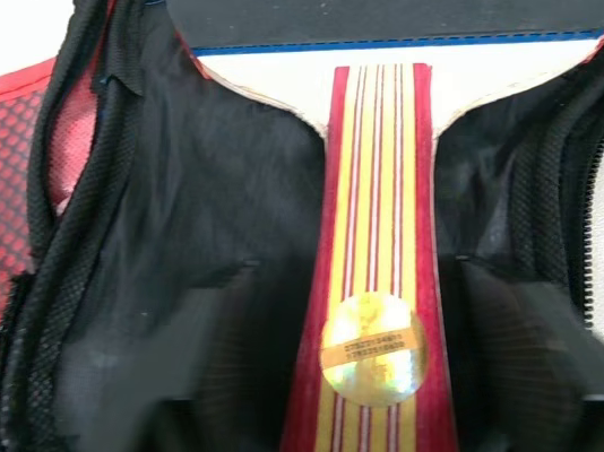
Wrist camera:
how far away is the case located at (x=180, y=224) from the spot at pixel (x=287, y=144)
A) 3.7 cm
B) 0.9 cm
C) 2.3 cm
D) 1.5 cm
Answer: A)
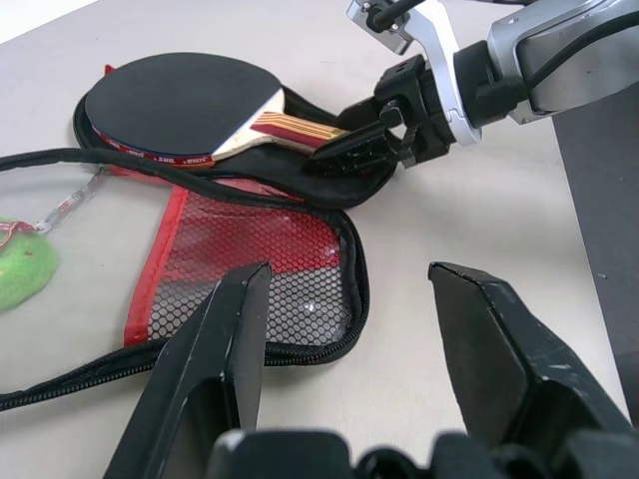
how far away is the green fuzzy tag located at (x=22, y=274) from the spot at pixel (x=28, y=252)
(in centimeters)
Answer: 1.7 cm
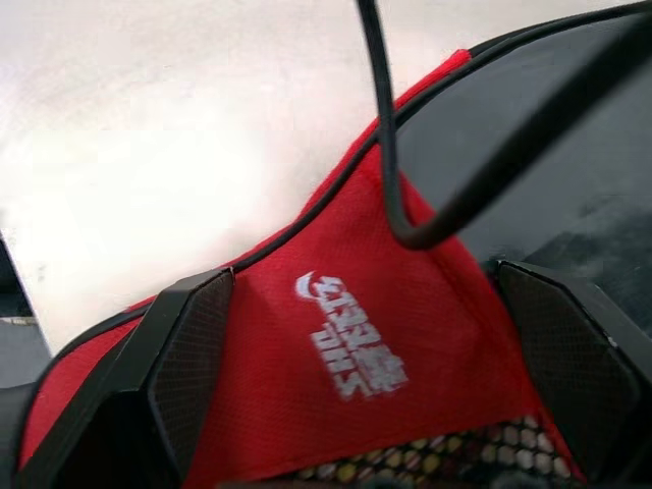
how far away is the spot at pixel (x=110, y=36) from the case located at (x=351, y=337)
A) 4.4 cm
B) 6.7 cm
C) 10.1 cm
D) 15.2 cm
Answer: D)
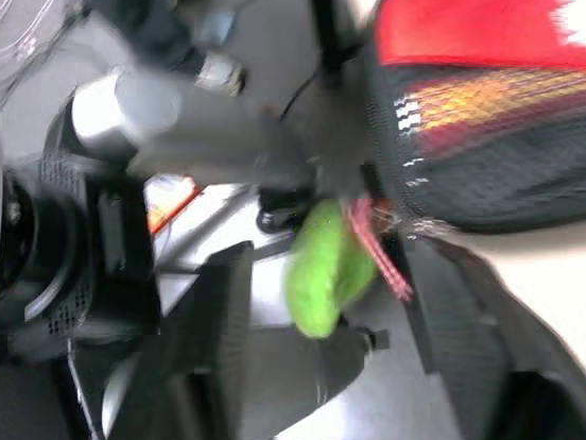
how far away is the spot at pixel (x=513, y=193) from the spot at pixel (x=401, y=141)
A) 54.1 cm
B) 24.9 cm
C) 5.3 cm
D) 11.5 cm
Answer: C)
